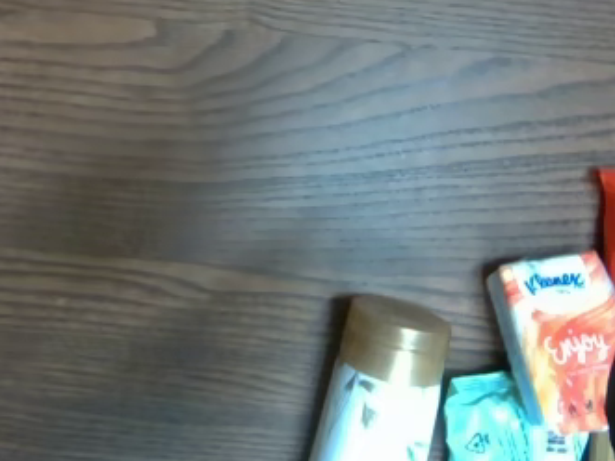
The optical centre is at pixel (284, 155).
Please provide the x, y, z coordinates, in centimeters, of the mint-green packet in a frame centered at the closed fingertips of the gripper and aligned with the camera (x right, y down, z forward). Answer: (10.7, 10.6, 18.4)
